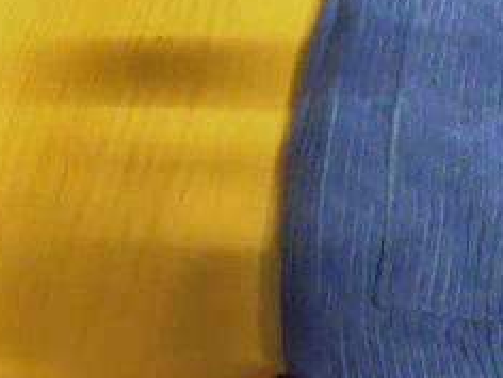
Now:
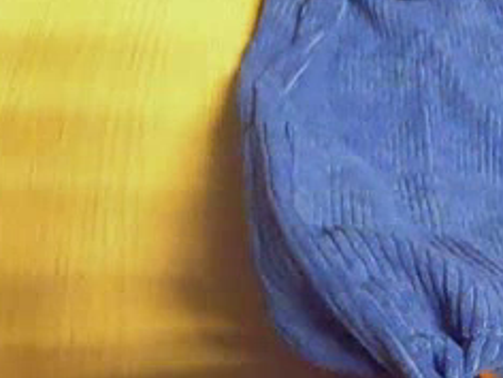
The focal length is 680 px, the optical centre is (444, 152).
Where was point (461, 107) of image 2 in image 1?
out of view
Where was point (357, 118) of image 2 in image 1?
out of view
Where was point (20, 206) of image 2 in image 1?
out of view
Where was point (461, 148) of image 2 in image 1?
out of view
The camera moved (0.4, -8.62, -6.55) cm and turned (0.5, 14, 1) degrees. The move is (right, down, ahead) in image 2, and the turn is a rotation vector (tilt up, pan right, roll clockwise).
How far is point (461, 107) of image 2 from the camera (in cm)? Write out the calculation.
Same point in image 1: out of view, so can't triangulate
Depth ≈ 29.8 cm
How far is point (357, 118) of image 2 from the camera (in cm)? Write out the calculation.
Same point in image 1: out of view, so can't triangulate
Depth ≈ 28.4 cm
